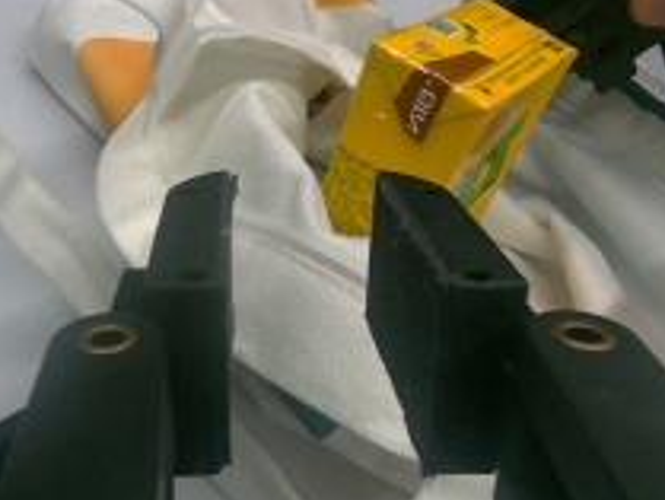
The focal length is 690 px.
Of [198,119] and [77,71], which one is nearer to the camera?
[198,119]

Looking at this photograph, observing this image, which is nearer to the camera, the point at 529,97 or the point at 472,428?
the point at 472,428

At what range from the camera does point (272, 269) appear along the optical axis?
0.160m

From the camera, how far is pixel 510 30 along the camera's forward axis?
230 millimetres

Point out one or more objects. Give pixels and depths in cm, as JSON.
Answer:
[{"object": "bag", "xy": [252, 109], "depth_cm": 20.3}]

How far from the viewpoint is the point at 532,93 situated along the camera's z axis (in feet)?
0.735

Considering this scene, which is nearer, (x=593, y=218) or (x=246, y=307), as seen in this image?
(x=246, y=307)

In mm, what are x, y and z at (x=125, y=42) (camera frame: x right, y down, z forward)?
(-92, -92, 299)

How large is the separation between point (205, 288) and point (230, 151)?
126 mm

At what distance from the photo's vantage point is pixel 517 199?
1.003ft

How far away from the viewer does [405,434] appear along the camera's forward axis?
0.131 m

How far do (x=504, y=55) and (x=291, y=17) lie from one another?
91mm

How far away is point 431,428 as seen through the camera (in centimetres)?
8.7

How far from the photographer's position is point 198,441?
0.085 meters

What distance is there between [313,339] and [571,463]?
86 mm

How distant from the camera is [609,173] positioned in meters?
0.308

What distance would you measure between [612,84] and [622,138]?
0.042m

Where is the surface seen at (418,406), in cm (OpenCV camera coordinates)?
(1.1, 2.0, 9.0)
